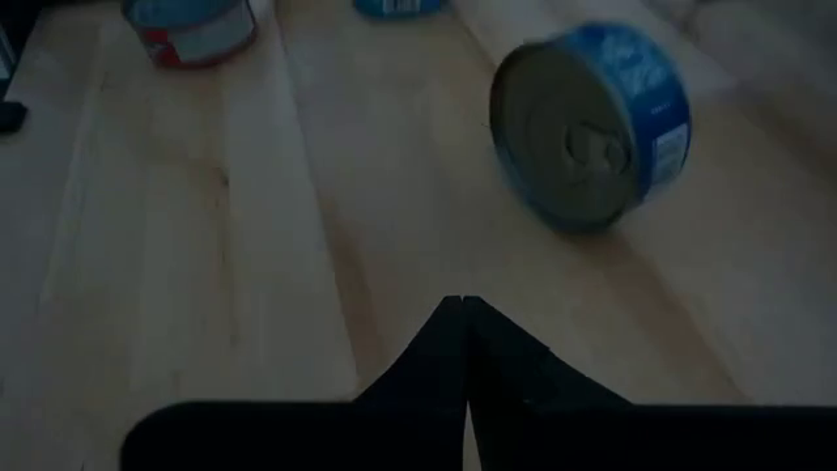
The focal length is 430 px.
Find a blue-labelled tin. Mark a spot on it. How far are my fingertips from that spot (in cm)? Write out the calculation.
Where the fingertips would meet: pixel (463, 310), depth ≈ 10.9 cm
Blue-labelled tin: pixel (591, 118), depth ≈ 15.9 cm
Forward = object depth − fingertip depth = 15.9 − 10.9 = 5.0 cm
Right of the fingertips ≈ 5.3 cm
Down from the fingertips ≈ -6.4 cm
Total distance = √(forward² + right² + down²) = √(5.0² + 5.3² + (-6.4)²) = 9.7 cm
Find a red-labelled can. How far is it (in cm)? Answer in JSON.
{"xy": [192, 32], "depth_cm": 28.5}
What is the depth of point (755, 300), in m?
0.182
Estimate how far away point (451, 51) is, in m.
0.300
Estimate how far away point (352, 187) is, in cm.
23.1
